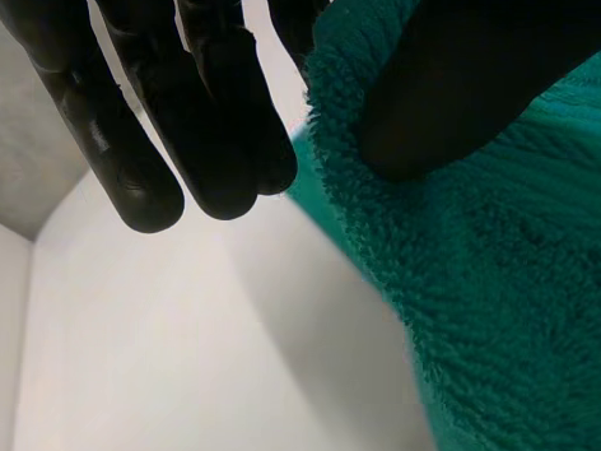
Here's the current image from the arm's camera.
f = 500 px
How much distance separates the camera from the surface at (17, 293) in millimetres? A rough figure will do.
518 millimeters

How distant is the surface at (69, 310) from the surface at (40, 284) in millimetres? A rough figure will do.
121 millimeters

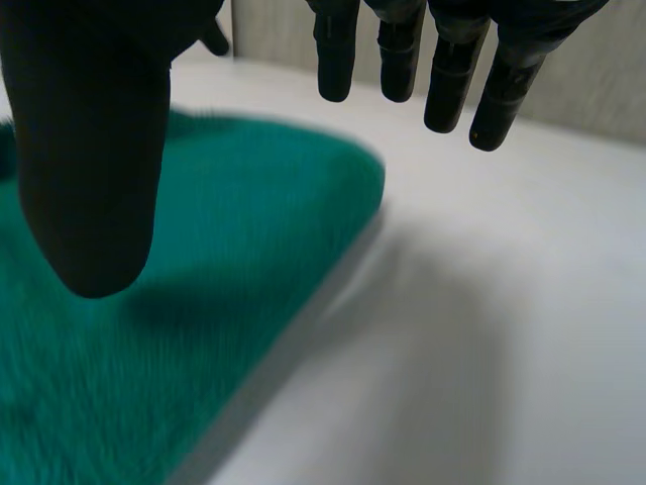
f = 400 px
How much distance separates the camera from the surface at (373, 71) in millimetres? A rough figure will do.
677 millimeters

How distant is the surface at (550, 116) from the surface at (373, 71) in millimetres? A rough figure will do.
289 millimeters

